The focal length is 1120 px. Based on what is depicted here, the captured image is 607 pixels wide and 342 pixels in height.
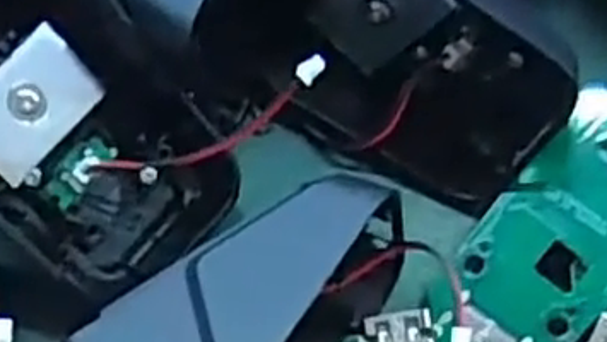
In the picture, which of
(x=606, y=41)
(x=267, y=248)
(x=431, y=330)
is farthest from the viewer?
(x=606, y=41)

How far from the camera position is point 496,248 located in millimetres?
230

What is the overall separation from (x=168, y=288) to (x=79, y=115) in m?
0.045

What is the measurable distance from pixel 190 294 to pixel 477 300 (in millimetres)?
64

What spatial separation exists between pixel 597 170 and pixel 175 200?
0.087m

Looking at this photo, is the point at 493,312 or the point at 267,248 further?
the point at 493,312

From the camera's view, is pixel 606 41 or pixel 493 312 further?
pixel 606 41

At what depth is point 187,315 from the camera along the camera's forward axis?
0.632 feet

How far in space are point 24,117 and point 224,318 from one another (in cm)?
6.1

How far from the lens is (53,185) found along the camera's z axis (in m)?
0.226

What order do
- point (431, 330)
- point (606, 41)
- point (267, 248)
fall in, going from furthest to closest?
point (606, 41) → point (431, 330) → point (267, 248)

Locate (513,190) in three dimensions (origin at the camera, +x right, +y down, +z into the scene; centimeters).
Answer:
(4.3, 0.4, 23.3)

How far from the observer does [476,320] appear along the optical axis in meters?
0.226

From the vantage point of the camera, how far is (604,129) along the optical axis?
0.769ft

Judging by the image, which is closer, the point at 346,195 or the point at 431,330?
the point at 346,195

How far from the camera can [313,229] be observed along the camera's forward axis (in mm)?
195

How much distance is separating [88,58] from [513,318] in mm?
99

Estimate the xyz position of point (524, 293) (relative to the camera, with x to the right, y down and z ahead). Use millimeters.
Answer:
(44, 25, 226)

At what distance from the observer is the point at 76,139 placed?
22.5 centimetres

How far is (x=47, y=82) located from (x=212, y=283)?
0.183 ft

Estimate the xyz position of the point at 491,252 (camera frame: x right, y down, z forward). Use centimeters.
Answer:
(3.8, 1.7, 22.9)

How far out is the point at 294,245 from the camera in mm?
194

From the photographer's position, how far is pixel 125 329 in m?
0.195
